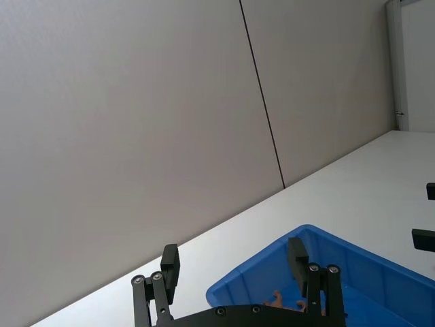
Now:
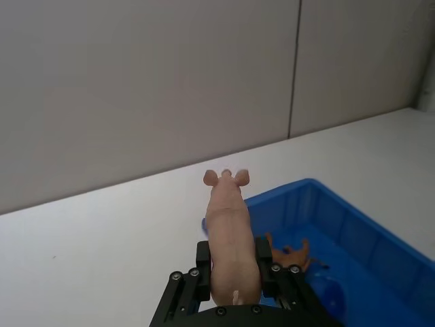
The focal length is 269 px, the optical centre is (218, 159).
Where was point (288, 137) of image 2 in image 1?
[284, 186]
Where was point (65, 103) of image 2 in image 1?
[66, 208]
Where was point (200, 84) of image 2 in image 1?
[185, 160]
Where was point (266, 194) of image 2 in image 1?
[263, 251]
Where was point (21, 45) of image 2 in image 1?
[23, 168]
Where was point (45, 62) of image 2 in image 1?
[44, 177]
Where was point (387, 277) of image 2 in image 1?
[408, 312]
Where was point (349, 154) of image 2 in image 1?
[344, 189]
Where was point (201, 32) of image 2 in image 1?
[176, 117]
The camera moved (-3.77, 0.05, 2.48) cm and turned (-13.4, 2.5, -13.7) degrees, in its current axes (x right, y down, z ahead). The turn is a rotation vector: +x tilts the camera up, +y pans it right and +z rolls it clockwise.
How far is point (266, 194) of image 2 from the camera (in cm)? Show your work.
In image 1: (263, 251)
Lens distortion: small
Without the rotation = (263, 251) rotated by (13.4, -2.5, 13.7) degrees = (235, 191)
Parallax in x = 235 - 266 = -31 px
Pixels from centre = 235 - 218 = 17 px
Depth = (focal length * move right - pixels from centre * move ahead) / parallax = (269 * (-3.77) - 17 * 2.48) / (-31) = (-1014.13 - 42.16) / (-31) = -1056.29 / (-31) = 34.1 cm
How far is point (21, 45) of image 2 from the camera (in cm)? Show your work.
In image 1: (23, 168)
Lens distortion: small
Without the rotation = (23, 168) rotated by (13.4, -2.5, 13.7) degrees = (7, 52)
Parallax in x = 7 - 21 = -14 px
Pixels from centre = 7 - 218 = -211 px
Depth = (focal length * move right - pixels from centre * move ahead) / parallax = (269 * (-3.77) - (-211) * 2.48) / (-14) = (-1014.13 - (-523.28)) / (-14) = -490.85 / (-14) = 35.1 cm
